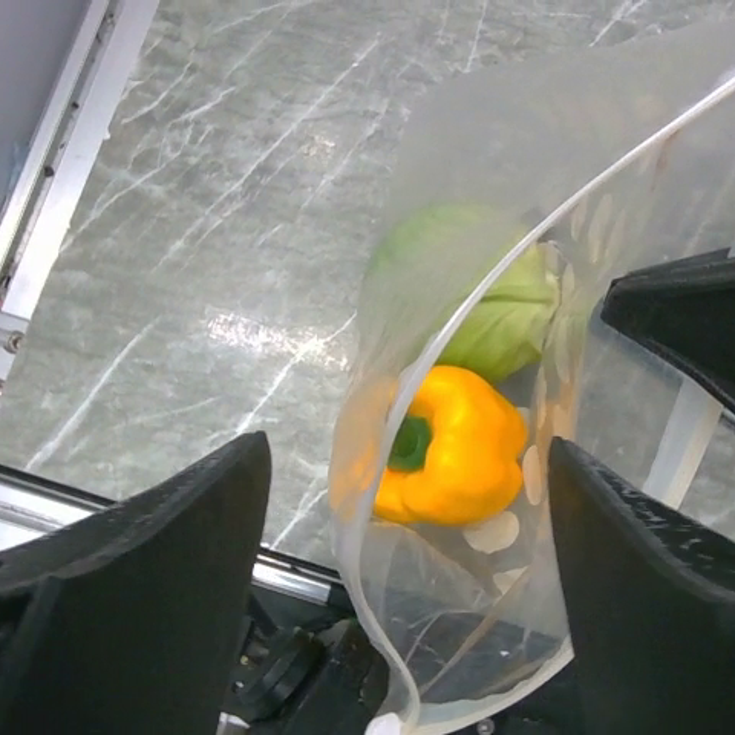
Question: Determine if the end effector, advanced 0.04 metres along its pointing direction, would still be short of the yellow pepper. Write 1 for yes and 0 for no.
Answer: 1

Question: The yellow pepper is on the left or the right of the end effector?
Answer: right

